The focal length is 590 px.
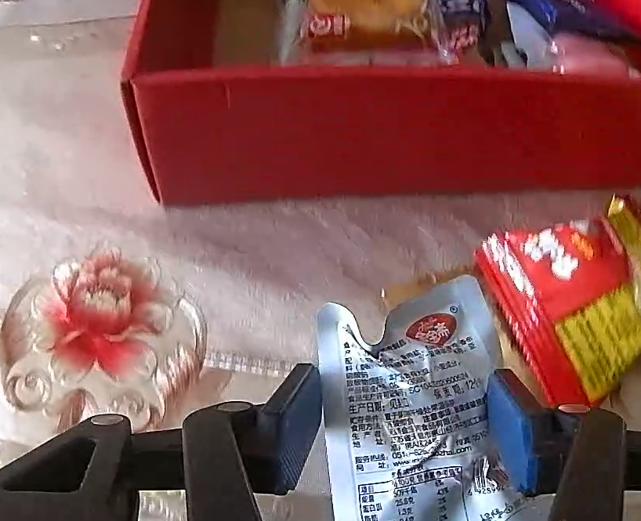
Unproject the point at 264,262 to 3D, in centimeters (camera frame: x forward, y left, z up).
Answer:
(22.8, 2.2, -0.1)

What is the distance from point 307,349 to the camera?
0.211 meters

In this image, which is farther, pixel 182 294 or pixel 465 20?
pixel 465 20

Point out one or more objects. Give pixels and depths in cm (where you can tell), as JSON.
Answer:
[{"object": "red box", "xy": [450, 142], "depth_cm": 21.7}, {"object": "red-and-yellow packet", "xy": [575, 315], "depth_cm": 19.7}, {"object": "tabletop", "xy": [19, 205], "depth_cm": 23.6}, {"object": "tan packet", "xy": [418, 287]}, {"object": "silver snack packet", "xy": [411, 417], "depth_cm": 14.3}]

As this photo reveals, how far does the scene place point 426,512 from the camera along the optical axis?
0.132m

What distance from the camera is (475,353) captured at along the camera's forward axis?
155 millimetres

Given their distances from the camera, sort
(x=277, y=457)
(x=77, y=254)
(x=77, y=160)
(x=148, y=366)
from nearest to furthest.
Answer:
(x=277, y=457), (x=148, y=366), (x=77, y=254), (x=77, y=160)

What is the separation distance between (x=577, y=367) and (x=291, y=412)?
122 millimetres

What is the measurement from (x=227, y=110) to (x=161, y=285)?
0.072 m

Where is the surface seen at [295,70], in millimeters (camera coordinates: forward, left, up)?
(185, 9, 62)

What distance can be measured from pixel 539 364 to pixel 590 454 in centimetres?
12.2

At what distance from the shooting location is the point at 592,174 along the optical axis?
0.240 meters

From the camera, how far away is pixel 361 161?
0.224 meters

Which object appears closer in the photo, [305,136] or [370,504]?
[370,504]

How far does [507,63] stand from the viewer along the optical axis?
0.276 m

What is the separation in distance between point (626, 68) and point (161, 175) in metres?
0.227

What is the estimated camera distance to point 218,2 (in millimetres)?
310

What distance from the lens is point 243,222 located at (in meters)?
0.237
